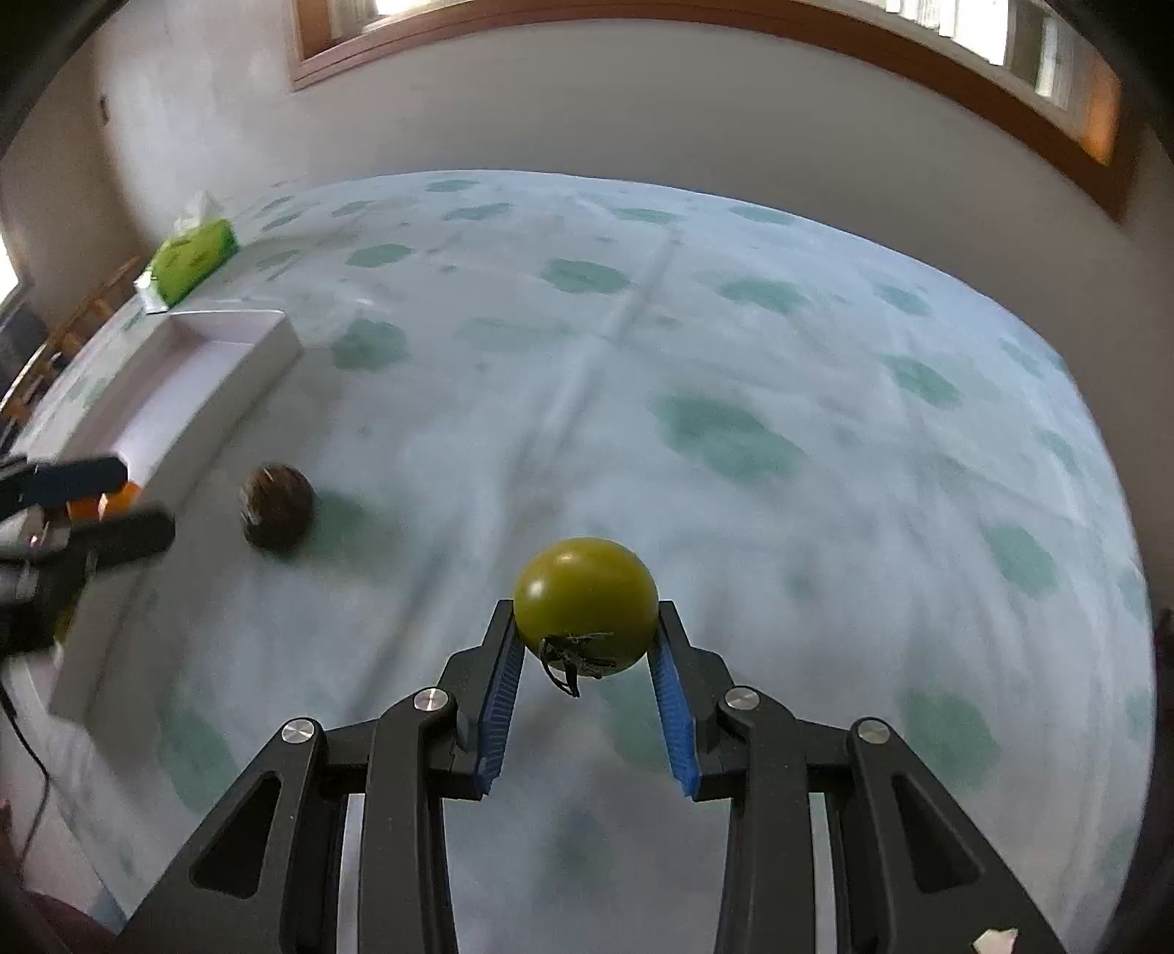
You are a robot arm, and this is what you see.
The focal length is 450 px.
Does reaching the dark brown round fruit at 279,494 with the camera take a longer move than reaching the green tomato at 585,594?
yes
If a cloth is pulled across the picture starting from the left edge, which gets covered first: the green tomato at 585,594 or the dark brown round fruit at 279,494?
the dark brown round fruit
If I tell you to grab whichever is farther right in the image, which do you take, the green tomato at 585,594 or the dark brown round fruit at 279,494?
the green tomato
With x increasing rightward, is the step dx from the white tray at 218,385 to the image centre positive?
yes
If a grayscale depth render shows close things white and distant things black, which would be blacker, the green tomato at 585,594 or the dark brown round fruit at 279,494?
the dark brown round fruit
